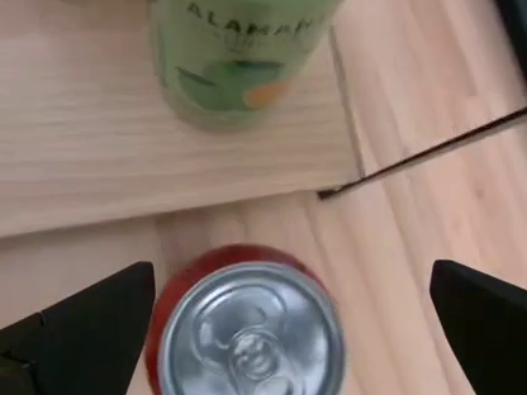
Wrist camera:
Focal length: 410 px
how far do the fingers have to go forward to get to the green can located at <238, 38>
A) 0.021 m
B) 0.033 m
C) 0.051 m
B
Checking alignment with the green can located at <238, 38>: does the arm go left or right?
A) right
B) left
B
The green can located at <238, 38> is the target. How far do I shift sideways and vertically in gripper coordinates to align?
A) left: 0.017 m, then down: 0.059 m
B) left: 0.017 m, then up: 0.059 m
B
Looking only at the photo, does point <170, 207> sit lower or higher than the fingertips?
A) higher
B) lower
A
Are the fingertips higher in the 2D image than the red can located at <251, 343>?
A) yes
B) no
A
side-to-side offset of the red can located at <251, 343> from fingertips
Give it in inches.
Left: 0.5 in
